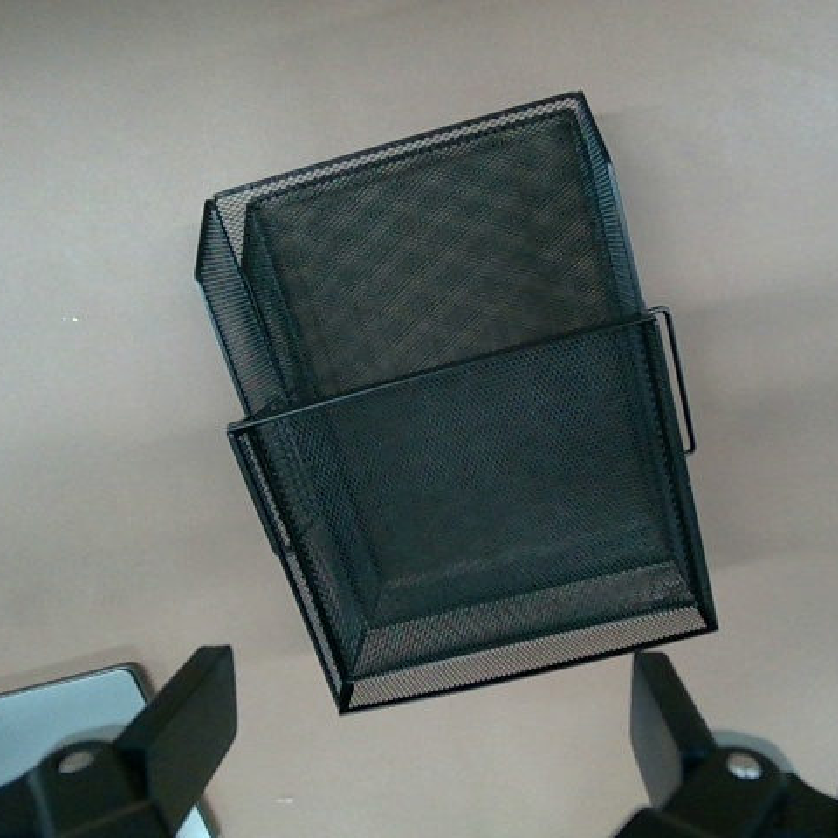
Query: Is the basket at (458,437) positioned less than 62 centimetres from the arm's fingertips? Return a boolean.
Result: true
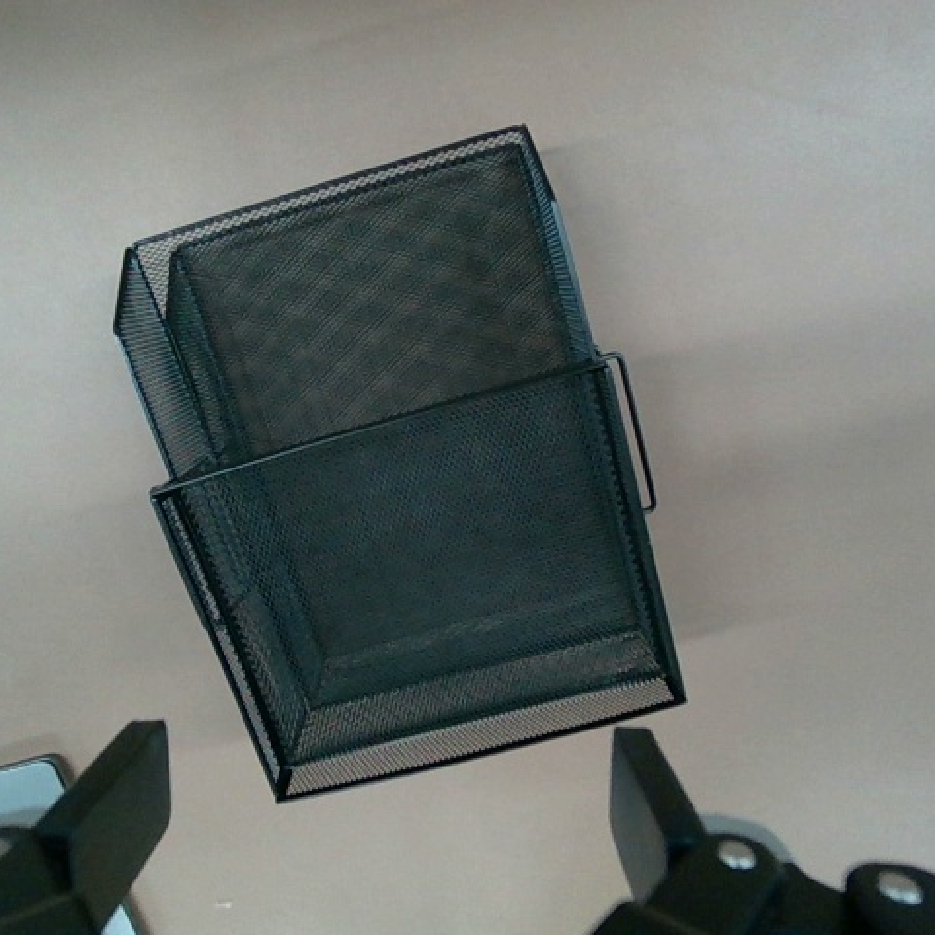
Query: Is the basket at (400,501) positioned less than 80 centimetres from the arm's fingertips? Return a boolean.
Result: true
